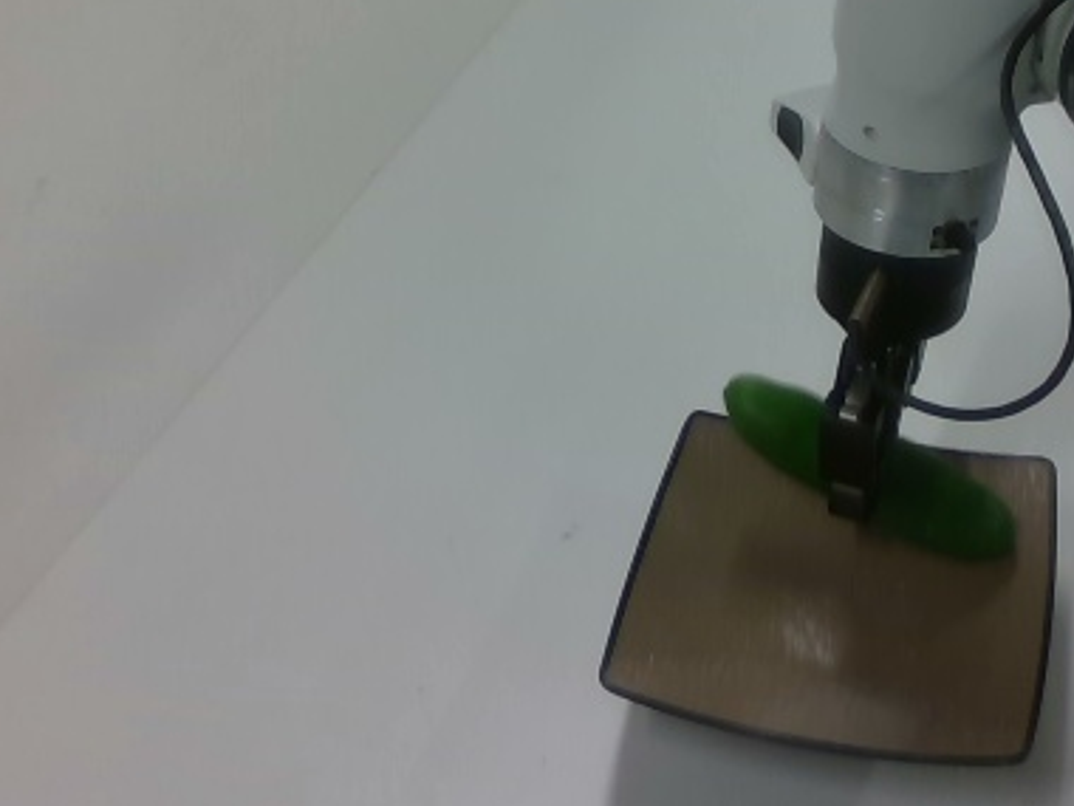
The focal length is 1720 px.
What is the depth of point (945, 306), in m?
0.813
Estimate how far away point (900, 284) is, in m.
0.799
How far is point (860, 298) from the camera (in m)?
0.812
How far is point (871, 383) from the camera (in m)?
0.835
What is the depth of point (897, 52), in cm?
72.7
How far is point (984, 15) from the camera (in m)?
0.713
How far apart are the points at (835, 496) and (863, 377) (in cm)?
8.8
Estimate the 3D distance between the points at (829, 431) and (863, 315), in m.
0.058
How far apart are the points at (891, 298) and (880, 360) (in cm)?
3.7
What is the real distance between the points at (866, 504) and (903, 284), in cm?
15.0
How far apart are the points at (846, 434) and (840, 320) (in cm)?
5.4
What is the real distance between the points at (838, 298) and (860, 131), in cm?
9.7
